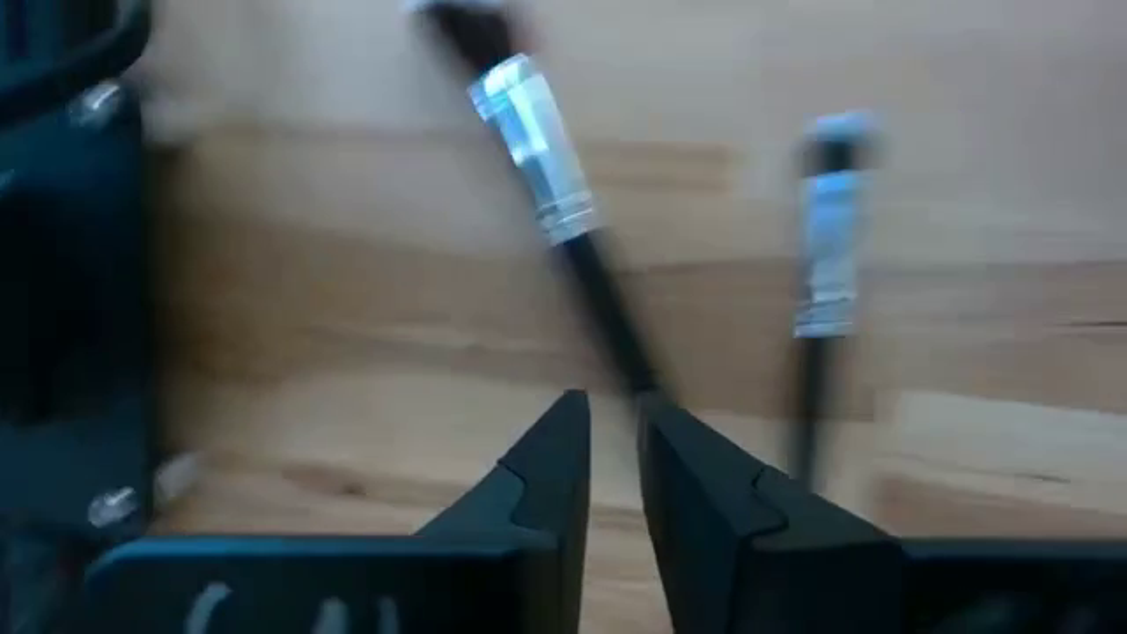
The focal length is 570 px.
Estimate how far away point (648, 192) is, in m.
0.15
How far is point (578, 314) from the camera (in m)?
0.16
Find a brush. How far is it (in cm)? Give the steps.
Position in the image: (835, 152)
Edge pixels: (803, 298), (854, 302)
Apparent size = √((854 - 803)² + (302 - 298)²) = 51 px
Real size ≈ 1.3 cm
Distance = focal length × real size / apparent size = 570 × 1.3 / 51 = 14.5 cm
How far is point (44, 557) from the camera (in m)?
0.17
